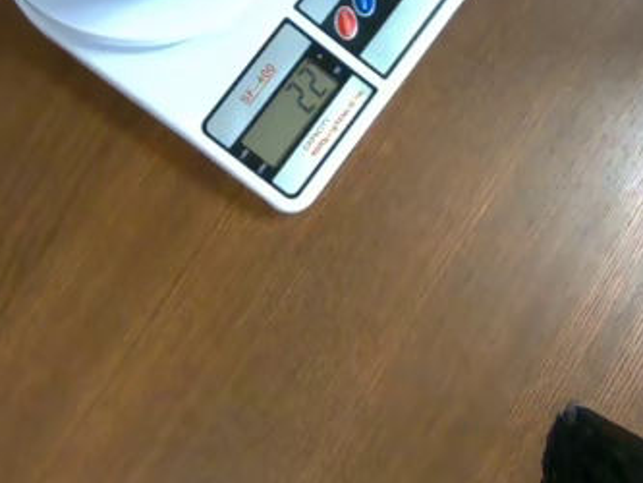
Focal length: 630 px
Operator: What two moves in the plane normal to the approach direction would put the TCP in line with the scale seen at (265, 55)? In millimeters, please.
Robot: 1 millimetre to the right, 9 millimetres up
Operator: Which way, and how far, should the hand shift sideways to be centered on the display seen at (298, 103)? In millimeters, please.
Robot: 17 millimetres to the right
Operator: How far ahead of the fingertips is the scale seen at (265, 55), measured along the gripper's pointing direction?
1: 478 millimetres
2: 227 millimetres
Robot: 2
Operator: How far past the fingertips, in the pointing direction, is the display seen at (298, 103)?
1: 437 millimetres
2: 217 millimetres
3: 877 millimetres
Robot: 2
